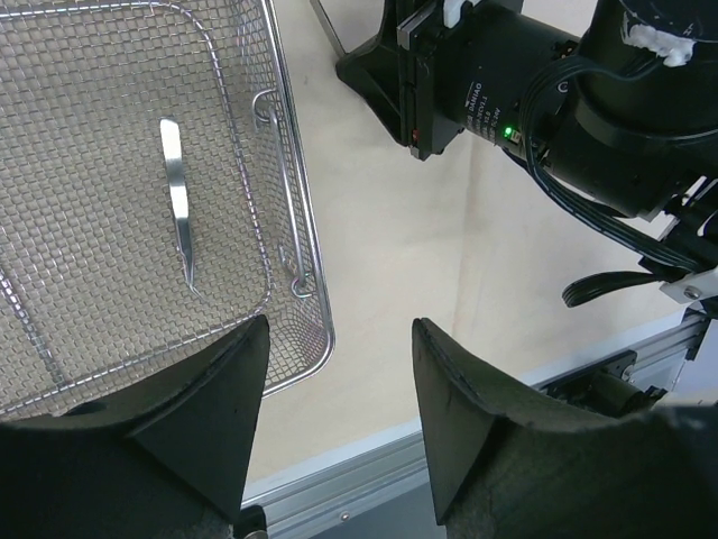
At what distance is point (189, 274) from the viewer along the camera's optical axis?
1.004 feet

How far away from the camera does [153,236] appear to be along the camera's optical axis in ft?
0.938

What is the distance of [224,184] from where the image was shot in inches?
11.65

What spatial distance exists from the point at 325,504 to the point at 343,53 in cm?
43.1

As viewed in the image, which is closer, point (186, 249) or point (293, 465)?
point (186, 249)

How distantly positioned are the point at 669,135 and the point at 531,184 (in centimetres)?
29.5

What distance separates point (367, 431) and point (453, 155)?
0.936 ft

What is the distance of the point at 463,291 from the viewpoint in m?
0.446

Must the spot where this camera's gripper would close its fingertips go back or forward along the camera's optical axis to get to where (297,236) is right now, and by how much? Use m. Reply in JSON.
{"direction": "forward", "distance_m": 0.115}

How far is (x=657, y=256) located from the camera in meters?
0.179

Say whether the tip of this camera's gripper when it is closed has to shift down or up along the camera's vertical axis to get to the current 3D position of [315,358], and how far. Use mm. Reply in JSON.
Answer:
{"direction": "down", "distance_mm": 41}

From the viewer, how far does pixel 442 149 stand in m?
0.250

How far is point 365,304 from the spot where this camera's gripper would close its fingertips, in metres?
0.243

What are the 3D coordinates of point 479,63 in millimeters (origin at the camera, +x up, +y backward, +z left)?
(95, -197, -55)

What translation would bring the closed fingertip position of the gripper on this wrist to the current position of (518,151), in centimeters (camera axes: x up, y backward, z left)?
(7.4, -5.5, -8.0)

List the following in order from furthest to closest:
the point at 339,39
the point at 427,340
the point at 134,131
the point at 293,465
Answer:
the point at 293,465, the point at 339,39, the point at 134,131, the point at 427,340

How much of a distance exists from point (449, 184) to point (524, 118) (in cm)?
20.1

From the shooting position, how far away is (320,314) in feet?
0.959

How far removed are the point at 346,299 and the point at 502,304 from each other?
0.199 meters

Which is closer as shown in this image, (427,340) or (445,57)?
(427,340)

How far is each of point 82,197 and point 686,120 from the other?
0.296 metres

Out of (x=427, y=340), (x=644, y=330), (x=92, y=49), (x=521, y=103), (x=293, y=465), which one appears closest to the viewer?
(x=427, y=340)

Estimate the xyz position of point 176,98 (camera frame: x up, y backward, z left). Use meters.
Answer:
(0.106, -0.263, 0.108)

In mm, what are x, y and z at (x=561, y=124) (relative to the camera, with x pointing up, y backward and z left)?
(64, -186, -87)

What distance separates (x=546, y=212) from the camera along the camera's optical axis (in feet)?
1.527

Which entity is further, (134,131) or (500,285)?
(500,285)

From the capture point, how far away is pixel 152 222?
0.928ft
